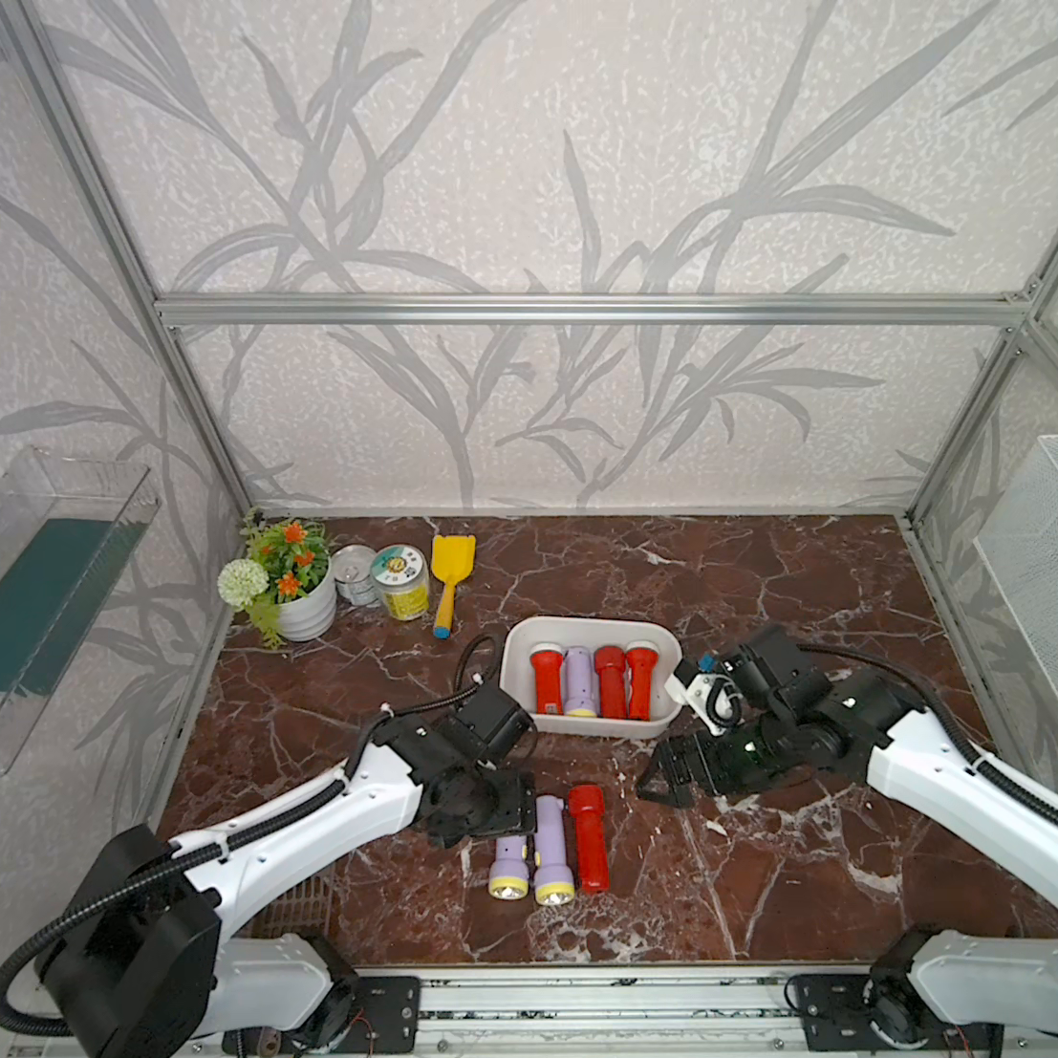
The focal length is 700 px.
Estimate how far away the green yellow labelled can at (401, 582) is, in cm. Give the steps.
Opposite edges: (401, 545), (401, 620)
True size ≈ 11.5 cm
Size in pixels = 620 - 545 = 75 px
Depth = focal length * true size / size in pixels = 700 * 11.5 / 75 = 107.3 cm
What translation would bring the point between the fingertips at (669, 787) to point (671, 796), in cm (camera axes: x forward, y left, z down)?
-8.7, 1.2, -1.7
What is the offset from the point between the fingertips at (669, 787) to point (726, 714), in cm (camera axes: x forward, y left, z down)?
-5.8, -4.8, -9.1
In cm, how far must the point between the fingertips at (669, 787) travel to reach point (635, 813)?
15.1
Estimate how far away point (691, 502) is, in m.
1.269
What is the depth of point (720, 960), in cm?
79.3
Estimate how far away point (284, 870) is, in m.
0.480
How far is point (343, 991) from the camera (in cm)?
66.4
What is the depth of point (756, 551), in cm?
119.2
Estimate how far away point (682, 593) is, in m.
1.132
